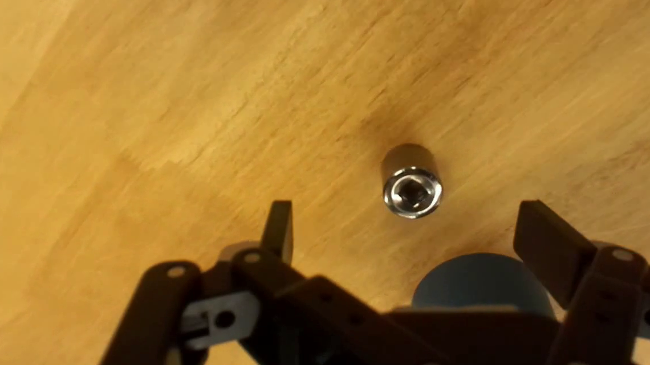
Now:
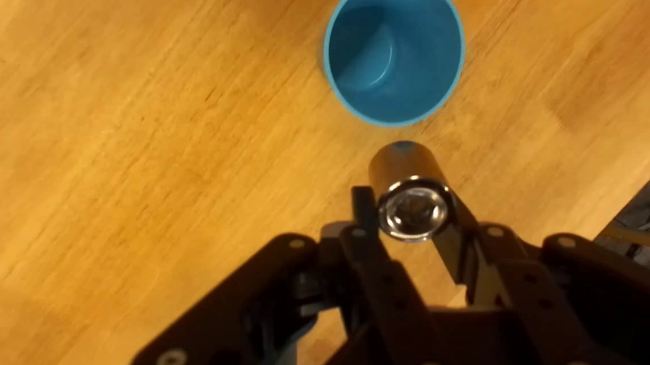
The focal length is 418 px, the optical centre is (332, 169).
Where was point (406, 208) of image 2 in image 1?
moved
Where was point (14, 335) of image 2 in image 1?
[191, 236]
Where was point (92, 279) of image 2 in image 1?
[289, 184]
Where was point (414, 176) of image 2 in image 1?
moved
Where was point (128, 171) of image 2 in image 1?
[367, 29]
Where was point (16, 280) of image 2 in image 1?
[200, 168]
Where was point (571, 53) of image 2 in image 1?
out of view
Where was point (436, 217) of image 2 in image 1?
moved
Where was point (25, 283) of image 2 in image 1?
[210, 175]
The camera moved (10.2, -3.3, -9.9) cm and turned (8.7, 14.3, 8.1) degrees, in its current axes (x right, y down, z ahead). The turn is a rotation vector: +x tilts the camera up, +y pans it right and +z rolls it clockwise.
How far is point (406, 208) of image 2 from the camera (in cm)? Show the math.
In image 1: it moved, so can't triangulate
Estimated depth ≈ 15.0 cm
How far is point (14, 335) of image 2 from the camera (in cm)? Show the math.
In image 1: (191, 236)
Lens distortion: small
With the camera's turn undone = (191, 236) rotated by (-8.7, -14.3, -8.1) degrees = (70, 348)
Disparity in x = 70 − 14 = 56 px
Pixels from centre = 70 − 332 = -262 px
Depth = (focal length × move right − pixels from centre × move ahead) ÷ disparity = (418 × 10.2 − (-262) × (-9.9)) ÷ 56 = (4263.6 − 2593.8) ÷ 56 = 1669.8 ÷ 56 = 29.8 cm
